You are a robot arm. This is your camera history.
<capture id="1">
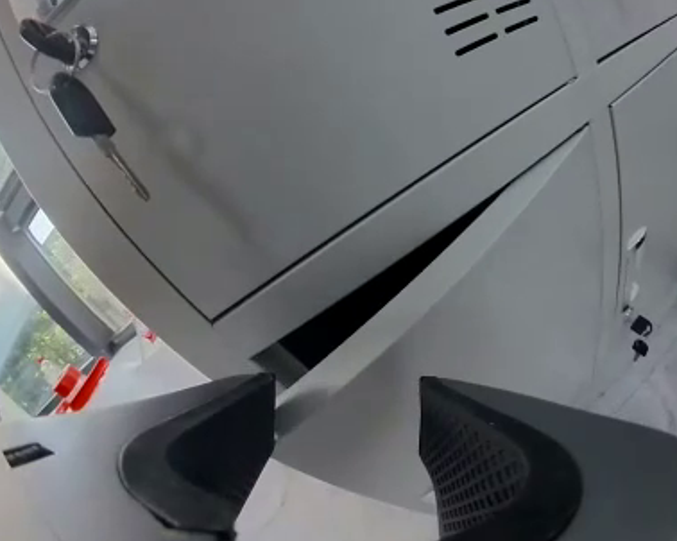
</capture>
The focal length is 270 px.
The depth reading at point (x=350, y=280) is 0.14 m.
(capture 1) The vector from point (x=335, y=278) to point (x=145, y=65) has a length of 0.13 m.
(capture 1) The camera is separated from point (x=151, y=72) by 0.08 m.
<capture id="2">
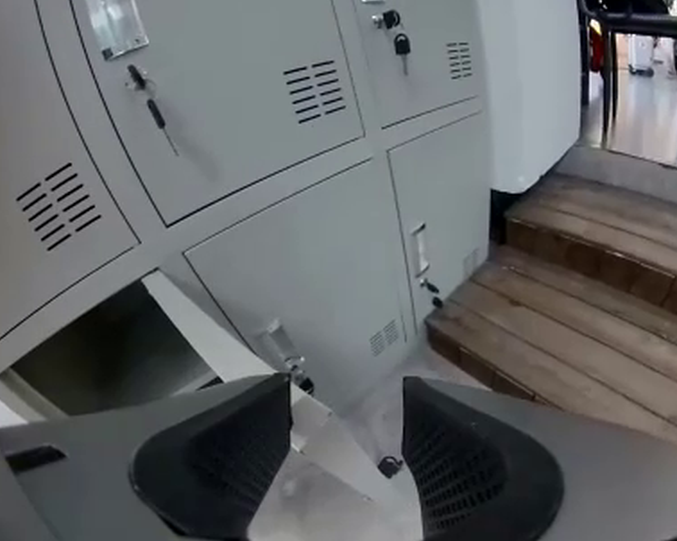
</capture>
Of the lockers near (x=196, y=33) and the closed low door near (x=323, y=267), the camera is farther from the closed low door.
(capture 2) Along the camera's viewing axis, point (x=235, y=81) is 0.23 m out.
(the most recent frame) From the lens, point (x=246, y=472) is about 0.08 m away.
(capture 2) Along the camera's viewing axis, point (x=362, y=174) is 0.36 m out.
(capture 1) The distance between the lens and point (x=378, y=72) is 0.10 m.
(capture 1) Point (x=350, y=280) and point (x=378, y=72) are 0.10 m apart.
